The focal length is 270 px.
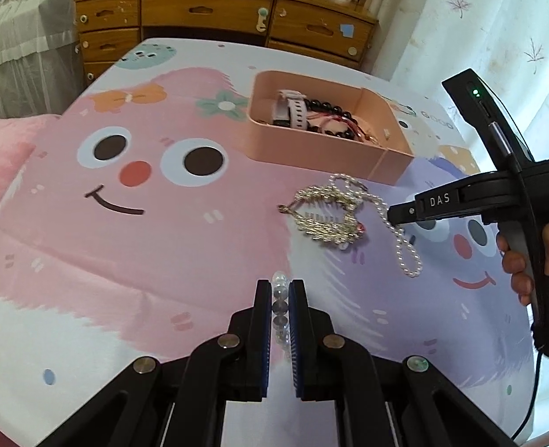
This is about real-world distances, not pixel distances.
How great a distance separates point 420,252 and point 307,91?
24.5 centimetres

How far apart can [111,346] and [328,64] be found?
1.809 ft

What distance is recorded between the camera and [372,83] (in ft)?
1.489

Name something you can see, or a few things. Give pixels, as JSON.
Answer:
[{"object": "slippery clear bead bracelet", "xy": [280, 305]}]

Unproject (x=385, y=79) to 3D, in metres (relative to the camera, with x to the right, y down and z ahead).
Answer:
(0.295, -0.382, 0.604)

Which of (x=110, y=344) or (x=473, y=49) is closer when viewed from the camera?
(x=110, y=344)

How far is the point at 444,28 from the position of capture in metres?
0.390

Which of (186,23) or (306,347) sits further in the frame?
(186,23)

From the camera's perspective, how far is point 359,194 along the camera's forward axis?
0.887ft

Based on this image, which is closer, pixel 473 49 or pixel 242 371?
pixel 242 371

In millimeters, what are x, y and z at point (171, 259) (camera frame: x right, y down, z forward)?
(-81, 28, 200)

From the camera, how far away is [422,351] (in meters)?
0.191

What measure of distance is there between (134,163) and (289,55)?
376 millimetres

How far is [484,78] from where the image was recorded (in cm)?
32.9

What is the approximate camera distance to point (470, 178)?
13.1cm

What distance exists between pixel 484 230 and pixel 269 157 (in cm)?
30.6

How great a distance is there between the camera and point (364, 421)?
43mm

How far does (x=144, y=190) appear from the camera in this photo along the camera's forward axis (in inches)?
9.02
